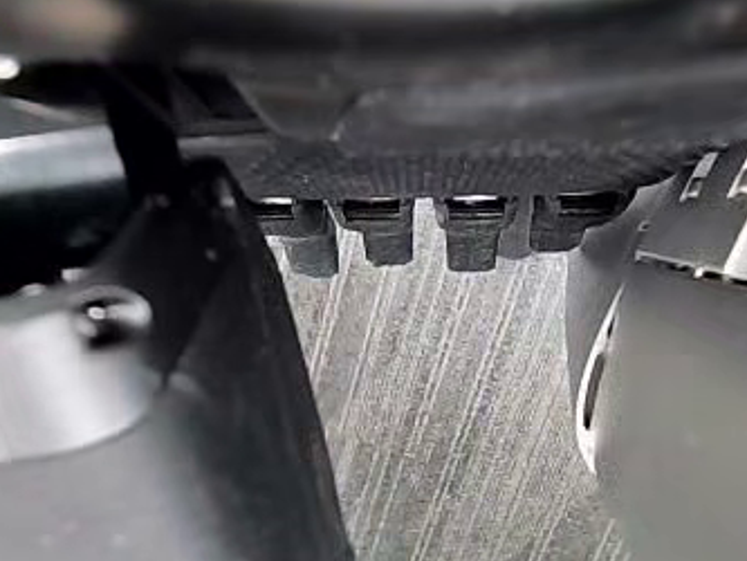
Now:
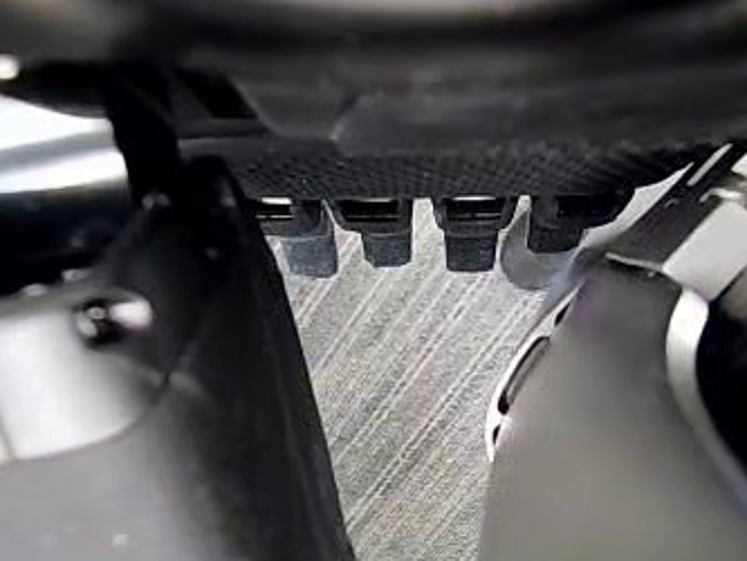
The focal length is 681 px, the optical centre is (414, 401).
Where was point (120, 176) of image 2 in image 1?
on the gripper
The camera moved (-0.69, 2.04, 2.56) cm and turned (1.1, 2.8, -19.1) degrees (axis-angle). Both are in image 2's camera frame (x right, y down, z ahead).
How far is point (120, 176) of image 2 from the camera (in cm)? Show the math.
Same point in image 1: it moves with the camera, so can't triangulate
Estimated depth ≈ 5.0 cm
